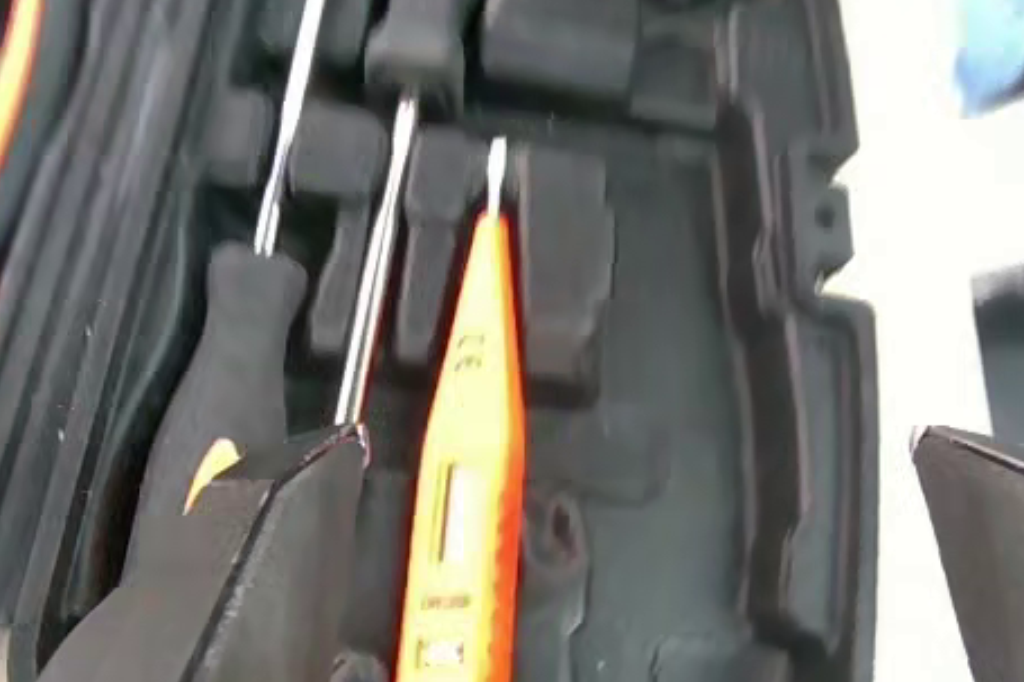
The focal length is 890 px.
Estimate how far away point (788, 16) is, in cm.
21.4
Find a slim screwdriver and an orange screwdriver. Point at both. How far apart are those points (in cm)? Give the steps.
Slim screwdriver: pixel (228, 408), depth ~ 15.5 cm
Orange screwdriver: pixel (453, 660), depth ~ 14.3 cm
Difference in the image plane ~ 5.8 cm
Depth difference = 15.5 - 14.3 = 1.2 cm
Distance = sqrt(difference in the image plane**2 + depth difference**2) = sqrt(5.8**2 + 1.2**2) = 5.9 cm
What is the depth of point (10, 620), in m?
0.13
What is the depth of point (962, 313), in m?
0.22
